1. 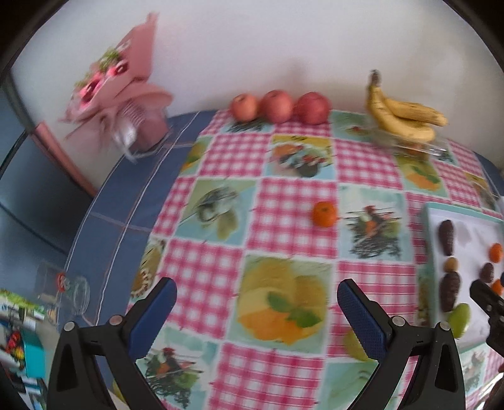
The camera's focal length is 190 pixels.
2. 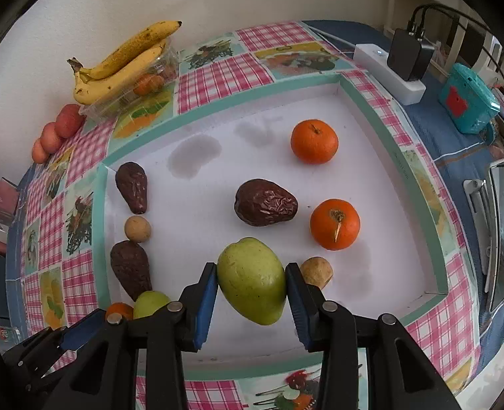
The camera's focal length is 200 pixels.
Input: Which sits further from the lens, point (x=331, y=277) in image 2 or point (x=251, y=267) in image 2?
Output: Point (x=331, y=277) in image 2
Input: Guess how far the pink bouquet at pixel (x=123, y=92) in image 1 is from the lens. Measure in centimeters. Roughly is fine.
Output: Approx. 24 cm
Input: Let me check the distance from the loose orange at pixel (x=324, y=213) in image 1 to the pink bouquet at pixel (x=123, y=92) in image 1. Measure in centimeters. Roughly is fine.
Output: Approx. 41 cm
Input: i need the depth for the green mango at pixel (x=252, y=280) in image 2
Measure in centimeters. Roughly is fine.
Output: Approx. 10 cm
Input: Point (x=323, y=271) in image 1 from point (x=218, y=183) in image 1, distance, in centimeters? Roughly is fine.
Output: Approx. 22 cm
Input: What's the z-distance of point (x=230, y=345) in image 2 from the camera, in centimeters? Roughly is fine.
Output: Approx. 14 cm
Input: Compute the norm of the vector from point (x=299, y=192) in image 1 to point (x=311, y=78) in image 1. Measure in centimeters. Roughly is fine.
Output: Approx. 31 cm
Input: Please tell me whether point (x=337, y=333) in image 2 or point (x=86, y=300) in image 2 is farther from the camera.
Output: Point (x=86, y=300) in image 2
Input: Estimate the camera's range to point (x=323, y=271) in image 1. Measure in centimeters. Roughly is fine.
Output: Approx. 23 cm
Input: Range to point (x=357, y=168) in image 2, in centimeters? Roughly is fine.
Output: Approx. 16 cm
